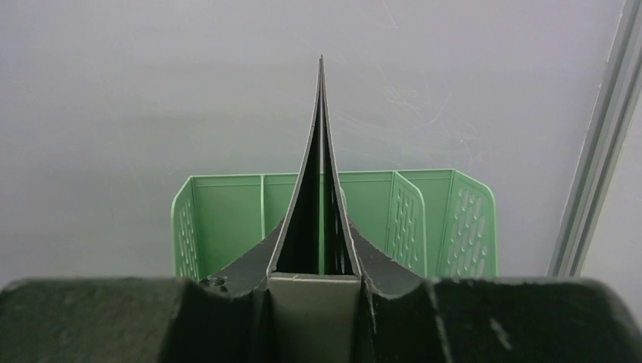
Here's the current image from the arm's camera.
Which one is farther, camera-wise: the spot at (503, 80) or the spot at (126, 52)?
the spot at (503, 80)

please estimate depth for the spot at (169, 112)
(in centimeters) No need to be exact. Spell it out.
forty centimetres

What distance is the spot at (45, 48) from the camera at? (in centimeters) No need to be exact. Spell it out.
thirty-six centimetres

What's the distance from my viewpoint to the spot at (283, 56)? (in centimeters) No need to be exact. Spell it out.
thirty-nine centimetres

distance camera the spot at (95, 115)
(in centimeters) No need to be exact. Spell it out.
thirty-nine centimetres

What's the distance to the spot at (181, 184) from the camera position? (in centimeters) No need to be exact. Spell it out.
forty-three centimetres

